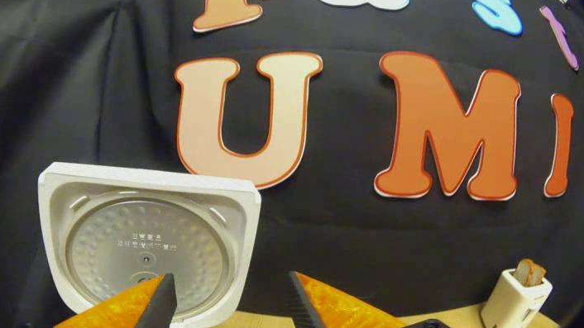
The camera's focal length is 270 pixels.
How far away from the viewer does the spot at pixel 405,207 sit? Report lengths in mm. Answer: 493 millimetres
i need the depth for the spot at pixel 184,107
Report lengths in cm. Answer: 57.6 centimetres
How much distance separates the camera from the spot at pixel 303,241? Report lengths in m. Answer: 0.540 metres
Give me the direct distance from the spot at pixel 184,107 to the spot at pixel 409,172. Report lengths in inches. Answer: 20.5 inches
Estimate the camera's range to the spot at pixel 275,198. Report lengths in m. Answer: 0.538 metres
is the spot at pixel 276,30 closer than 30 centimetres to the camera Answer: no
